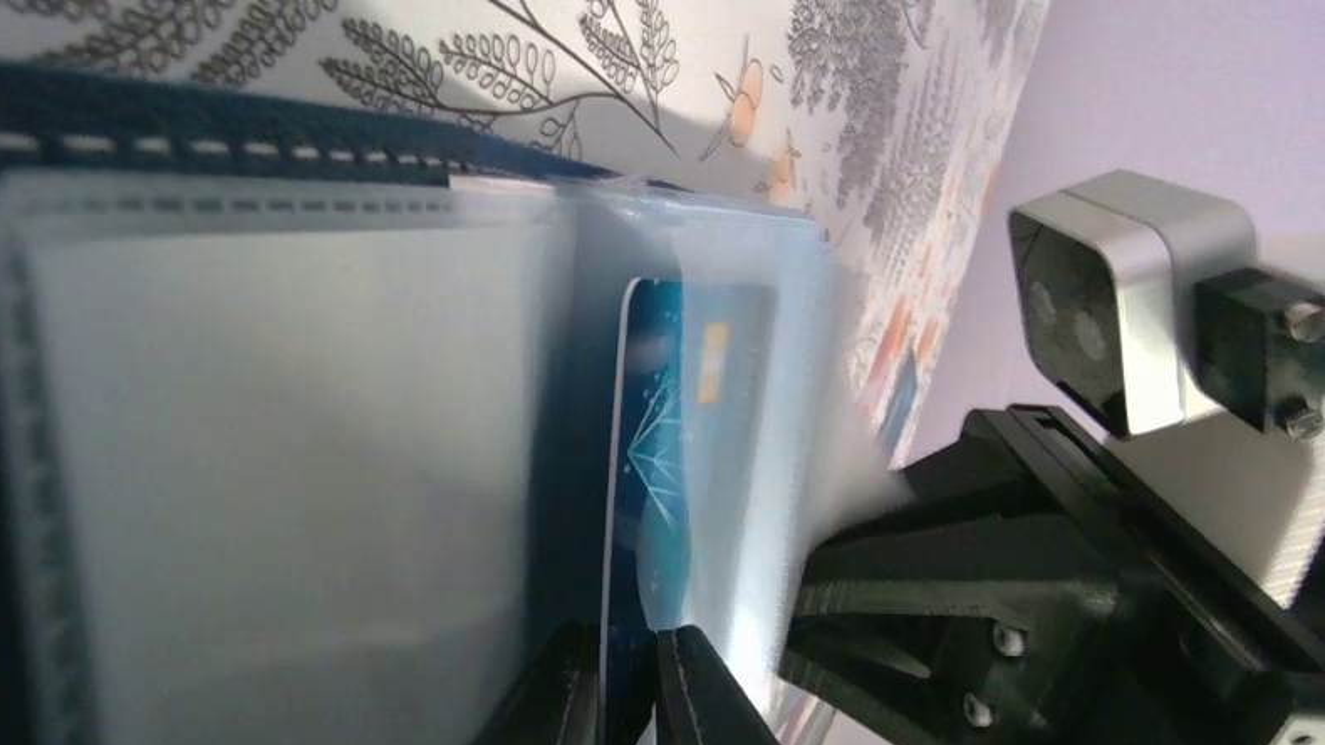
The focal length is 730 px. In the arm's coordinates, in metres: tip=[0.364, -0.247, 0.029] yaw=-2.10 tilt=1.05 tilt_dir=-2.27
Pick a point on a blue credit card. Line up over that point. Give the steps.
Blue credit card: pixel (700, 378)
Where the gripper would land: (631, 663)
Gap right in the picture ≈ 0.036 m
Gap up in the picture ≈ 0.022 m
Picture right, in the arm's axes = (cos(yaw), sin(yaw)) = (cos(-2.10), sin(-2.10)) = (-0.505, -0.863)
Picture up, in the arm's axes = (-sin(yaw), cos(yaw)) = (0.863, -0.505)
Move = gap right × picture right + gap up × picture up = 0.036 × (-0.505, -0.863) + 0.022 × (0.863, -0.505) = (0.001, -0.042) m
Target = tip + move = (0.364, -0.247) + (0.001, -0.042) = (0.365, -0.289) m
Distance to move = √(0.001² + (-0.042)²) = 0.042 m
Lined up to begin with (within 0.02 m)? 0.042 ≥ 0.02, so no
